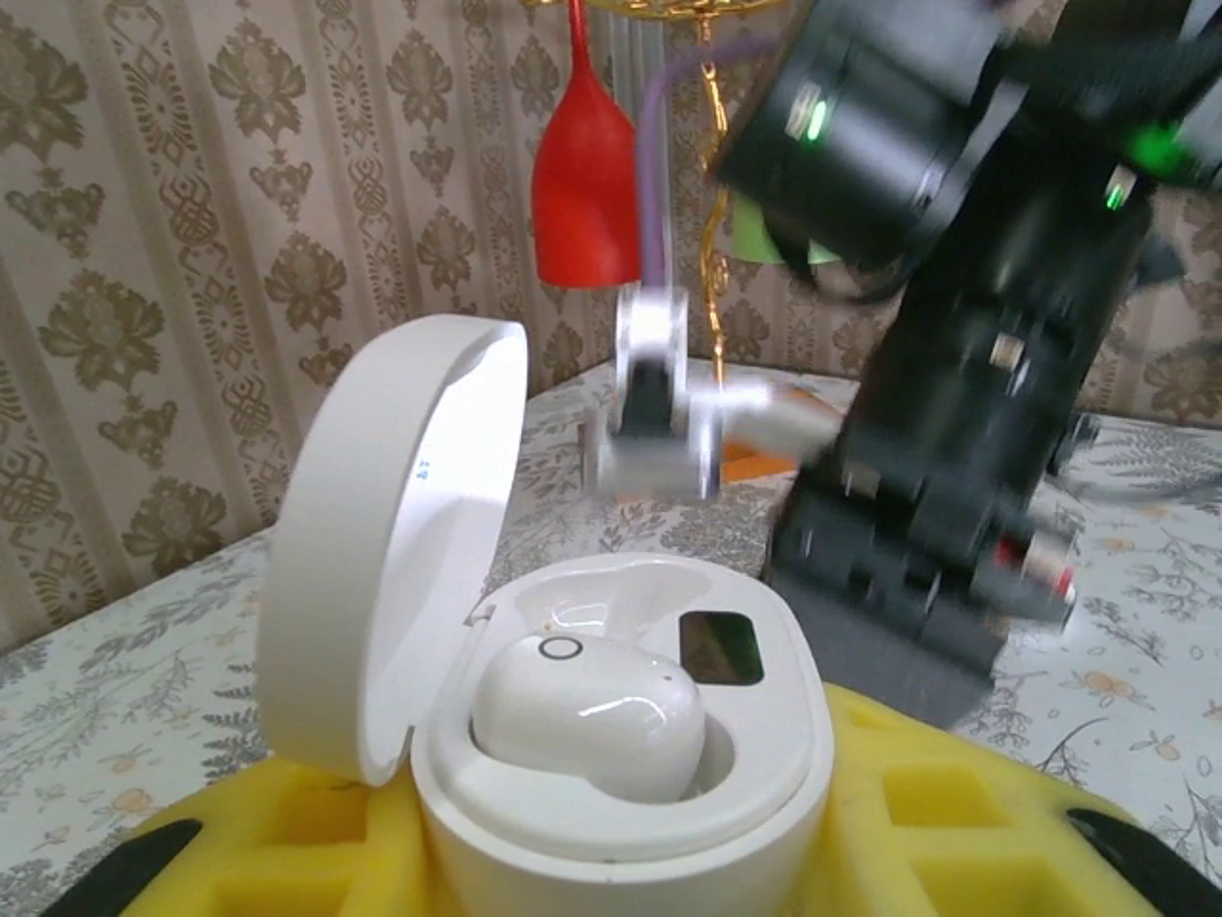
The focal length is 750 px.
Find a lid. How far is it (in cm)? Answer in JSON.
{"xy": [388, 530], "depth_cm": 5.2}
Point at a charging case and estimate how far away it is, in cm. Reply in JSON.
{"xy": [392, 438], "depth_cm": 5.5}
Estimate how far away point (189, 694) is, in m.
0.38
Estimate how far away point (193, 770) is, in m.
0.33
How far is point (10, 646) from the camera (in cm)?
43.9
